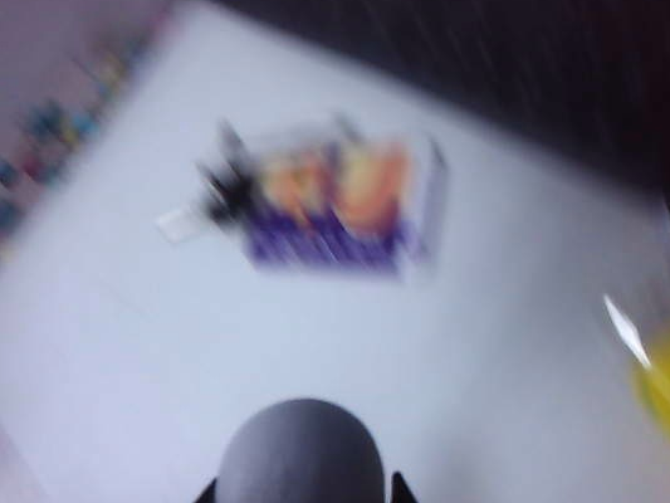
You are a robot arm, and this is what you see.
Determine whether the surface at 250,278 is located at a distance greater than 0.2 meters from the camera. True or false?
True.
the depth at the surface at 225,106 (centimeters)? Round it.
42 centimeters.
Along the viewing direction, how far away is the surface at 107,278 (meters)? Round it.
0.42 meters.
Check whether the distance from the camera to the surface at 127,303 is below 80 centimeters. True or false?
True.
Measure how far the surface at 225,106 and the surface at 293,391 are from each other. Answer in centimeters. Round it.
22 centimeters.
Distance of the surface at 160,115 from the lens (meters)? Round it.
0.46 meters.
